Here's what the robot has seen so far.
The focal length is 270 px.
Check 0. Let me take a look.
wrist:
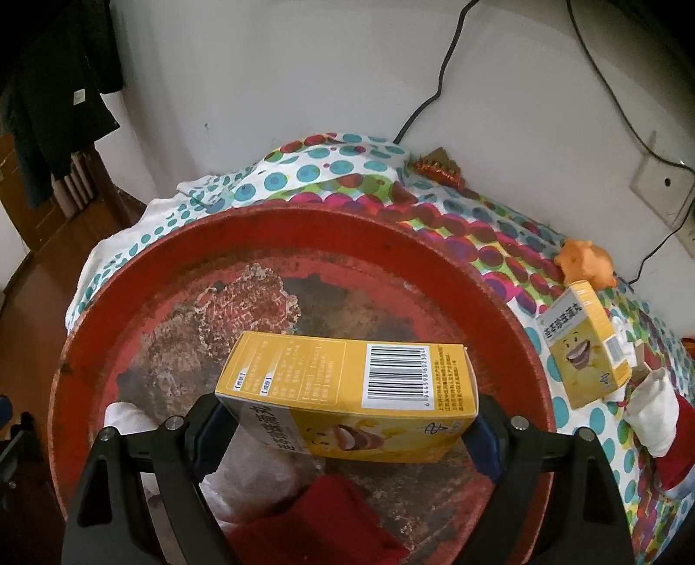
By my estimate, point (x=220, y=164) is 426 mm from the camera.
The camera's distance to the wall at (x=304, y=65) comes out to 229 mm.
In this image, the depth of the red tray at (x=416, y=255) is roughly 159 mm.
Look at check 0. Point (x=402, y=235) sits 159 mm from the camera.
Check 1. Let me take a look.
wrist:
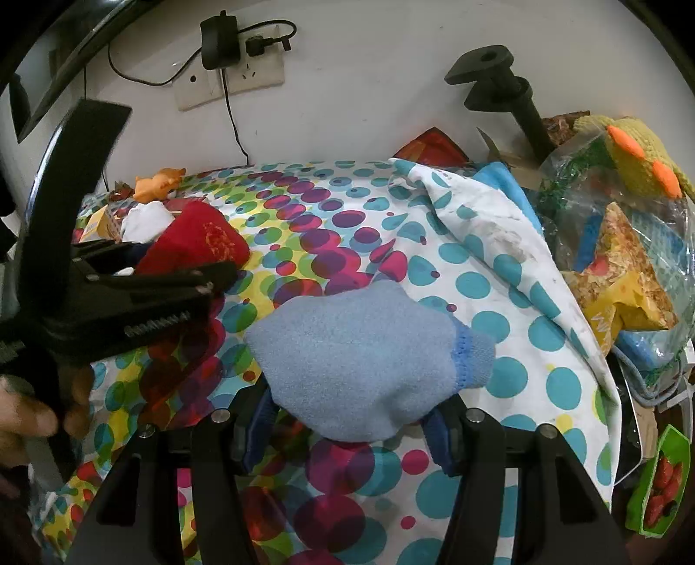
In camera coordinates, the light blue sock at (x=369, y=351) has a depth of 80 mm.
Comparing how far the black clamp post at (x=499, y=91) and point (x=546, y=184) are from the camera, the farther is point (x=546, y=184).
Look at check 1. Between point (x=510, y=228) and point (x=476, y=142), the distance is 232 mm.
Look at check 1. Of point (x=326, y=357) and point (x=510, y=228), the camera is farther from point (x=510, y=228).
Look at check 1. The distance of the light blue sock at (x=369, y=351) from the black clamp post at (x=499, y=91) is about 372 mm.
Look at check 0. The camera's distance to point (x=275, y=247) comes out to 191 mm.
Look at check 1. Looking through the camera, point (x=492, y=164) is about 271 mm away.
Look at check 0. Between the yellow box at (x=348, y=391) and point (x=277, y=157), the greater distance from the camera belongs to point (x=277, y=157).
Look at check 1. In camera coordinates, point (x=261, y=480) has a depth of 142 mm.
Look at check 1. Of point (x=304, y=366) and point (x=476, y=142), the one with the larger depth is point (x=476, y=142).
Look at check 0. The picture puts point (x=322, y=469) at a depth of 112 mm.
